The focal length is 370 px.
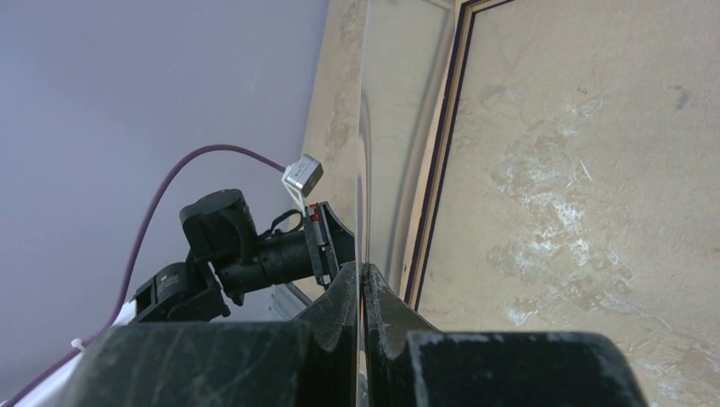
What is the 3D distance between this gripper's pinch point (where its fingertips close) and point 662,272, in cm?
22.6

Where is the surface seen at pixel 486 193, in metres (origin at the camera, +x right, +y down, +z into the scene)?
(0.122, -0.015, 0.374)

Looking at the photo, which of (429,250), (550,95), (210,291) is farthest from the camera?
(429,250)

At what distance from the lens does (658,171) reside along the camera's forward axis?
256 millimetres

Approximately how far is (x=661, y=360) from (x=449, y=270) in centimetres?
19.5

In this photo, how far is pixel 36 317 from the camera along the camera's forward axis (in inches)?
23.20

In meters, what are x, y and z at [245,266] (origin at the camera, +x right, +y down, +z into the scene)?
(-0.134, 0.064, 0.408)

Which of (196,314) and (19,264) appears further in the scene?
(19,264)

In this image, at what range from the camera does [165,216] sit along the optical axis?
66.4 cm

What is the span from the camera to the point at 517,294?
333mm

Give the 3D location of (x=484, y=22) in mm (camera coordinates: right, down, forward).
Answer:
(129, -204, 400)

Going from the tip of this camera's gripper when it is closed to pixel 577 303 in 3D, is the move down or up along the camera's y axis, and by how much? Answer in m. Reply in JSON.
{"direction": "down", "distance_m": 0.049}

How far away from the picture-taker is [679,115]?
0.249 metres

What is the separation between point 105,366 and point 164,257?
0.738 metres

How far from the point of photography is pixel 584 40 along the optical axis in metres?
0.308

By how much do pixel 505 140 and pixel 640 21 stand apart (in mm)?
134

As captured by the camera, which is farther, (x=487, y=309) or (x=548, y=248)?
(x=487, y=309)

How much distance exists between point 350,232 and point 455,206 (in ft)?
0.402

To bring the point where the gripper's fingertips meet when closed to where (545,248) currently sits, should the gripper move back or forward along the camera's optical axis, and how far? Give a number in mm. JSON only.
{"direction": "forward", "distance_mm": 168}

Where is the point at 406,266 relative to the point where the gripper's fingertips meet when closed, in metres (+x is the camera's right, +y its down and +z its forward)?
(0.051, 0.046, 0.308)

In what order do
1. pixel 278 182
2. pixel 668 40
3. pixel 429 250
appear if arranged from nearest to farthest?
pixel 668 40 < pixel 429 250 < pixel 278 182

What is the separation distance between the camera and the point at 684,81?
24.9cm

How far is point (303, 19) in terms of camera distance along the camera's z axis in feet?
2.419

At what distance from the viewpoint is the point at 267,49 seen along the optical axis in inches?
27.99

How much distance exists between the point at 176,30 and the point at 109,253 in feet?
1.315

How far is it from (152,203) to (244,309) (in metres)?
0.290
